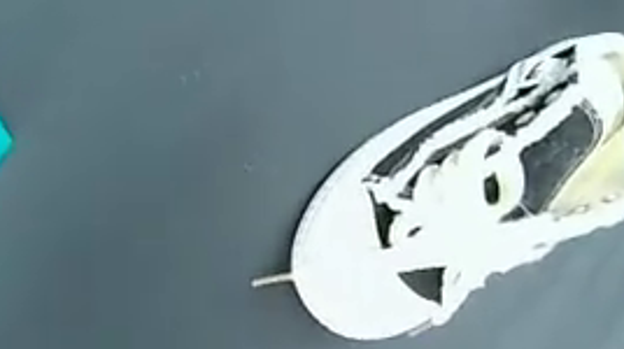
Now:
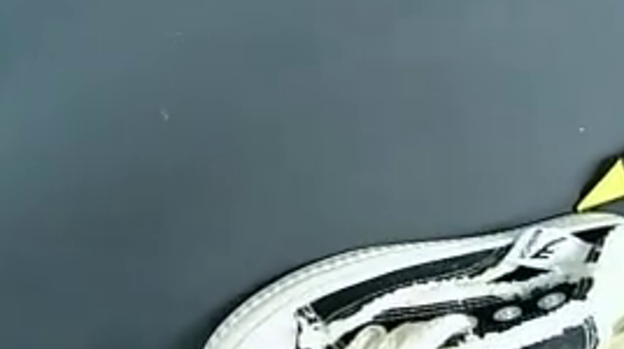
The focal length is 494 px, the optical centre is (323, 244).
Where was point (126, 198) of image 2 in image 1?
[181, 150]
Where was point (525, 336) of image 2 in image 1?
[545, 122]
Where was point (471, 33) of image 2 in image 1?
out of view
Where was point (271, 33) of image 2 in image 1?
out of view
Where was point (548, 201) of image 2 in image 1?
[518, 32]
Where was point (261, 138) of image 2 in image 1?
[275, 60]
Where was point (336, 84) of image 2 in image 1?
out of view
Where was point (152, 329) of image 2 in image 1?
[244, 250]
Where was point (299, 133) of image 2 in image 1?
[303, 45]
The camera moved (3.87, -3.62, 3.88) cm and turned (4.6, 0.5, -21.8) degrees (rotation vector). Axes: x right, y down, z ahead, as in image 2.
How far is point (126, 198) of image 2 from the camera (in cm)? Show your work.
Match in image 1: (181, 150)
Lens distortion: too large to triangulate
Depth by eye: about 23.8 cm
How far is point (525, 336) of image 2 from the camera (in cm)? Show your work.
Match in image 1: (545, 122)
Lens distortion: too large to triangulate
Depth by eye: about 16.7 cm
